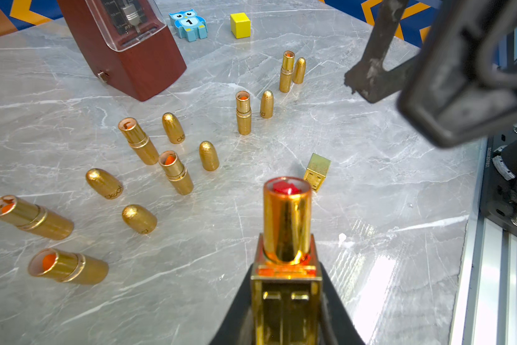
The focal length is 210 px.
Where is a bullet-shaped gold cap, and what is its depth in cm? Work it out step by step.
Pixel: (172, 125)
Endpoints: (166, 113), (179, 143)
Size in the image = √((179 - 166)² + (143 - 113)²) = 33 px
Real size ≈ 3.9 cm
Distance = focal length × real size / size in the image = 210 × 3.9 / 33 = 24.8 cm
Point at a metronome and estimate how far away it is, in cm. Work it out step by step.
Pixel: (122, 35)
Endpoints: (78, 45), (154, 3)
Size in the image = √((154 - 78)² + (45 - 3)²) = 87 px
Real size ≈ 11.1 cm
Distance = focal length × real size / size in the image = 210 × 11.1 / 87 = 26.8 cm
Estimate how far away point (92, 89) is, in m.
0.297
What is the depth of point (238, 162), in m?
0.265
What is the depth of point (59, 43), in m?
0.339
